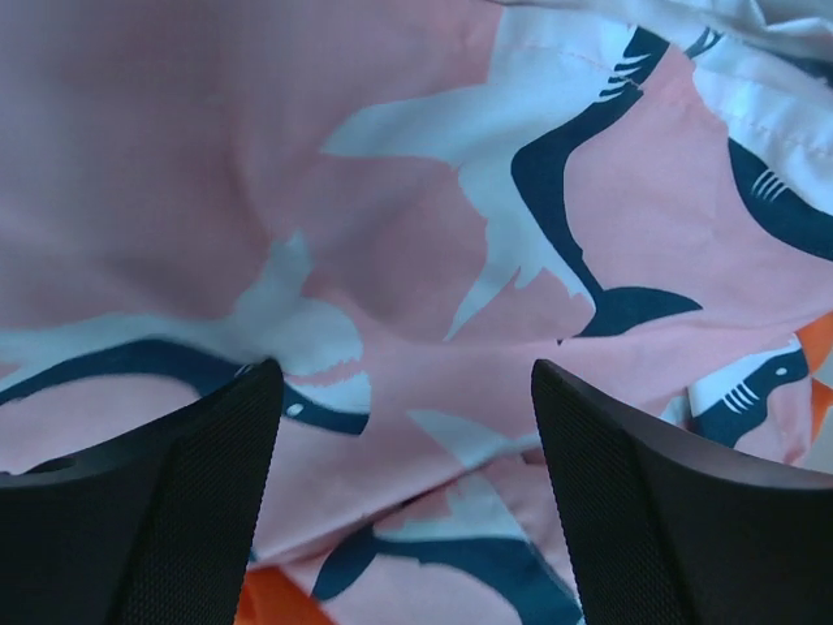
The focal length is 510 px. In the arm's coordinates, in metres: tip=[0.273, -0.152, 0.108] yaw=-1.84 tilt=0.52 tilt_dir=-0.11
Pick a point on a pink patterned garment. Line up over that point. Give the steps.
Pink patterned garment: at (409, 201)
Going straight down, the gripper lands at: (410, 364)
Offset right in the picture: about 0.001 m
Offset up in the picture: about 0.052 m
Picture right, in the arm's axes = (cos(yaw), sin(yaw)) = (cos(-1.84), sin(-1.84)) = (-0.266, -0.964)
Picture up, in the arm's axes = (-sin(yaw), cos(yaw)) = (0.964, -0.266)
Move = offset right * picture right + offset up * picture up = 0.001 * (-0.266, -0.964) + 0.052 * (0.964, -0.266) = (0.050, -0.015) m
New position = tip + move = (0.273, -0.152) + (0.050, -0.015) = (0.323, -0.167) m
Distance to move = sqrt(0.050^2 + (-0.015)^2) = 0.052 m
Lined up already (within 0.02 m)? 0.052 >= 0.02, so no
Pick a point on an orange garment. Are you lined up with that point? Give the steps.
Orange garment: at (273, 599)
Going straight down, the gripper lands at: (410, 364)
Offset right in the picture: about -0.041 m
Offset up in the picture: about -0.070 m
Picture right, in the arm's axes = (cos(yaw), sin(yaw)) = (cos(-1.84), sin(-1.84)) = (-0.266, -0.964)
Picture up, in the arm's axes = (-sin(yaw), cos(yaw)) = (0.964, -0.266)
Move = offset right * picture right + offset up * picture up = -0.041 * (-0.266, -0.964) + (-0.070) * (0.964, -0.266) = (-0.057, 0.058) m
New position = tip + move = (0.273, -0.152) + (-0.057, 0.058) = (0.216, -0.094) m
Distance to move = sqrt((-0.057)^2 + 0.058^2) = 0.081 m
Lined up (within 0.02 m)? 0.081 >= 0.02, so no
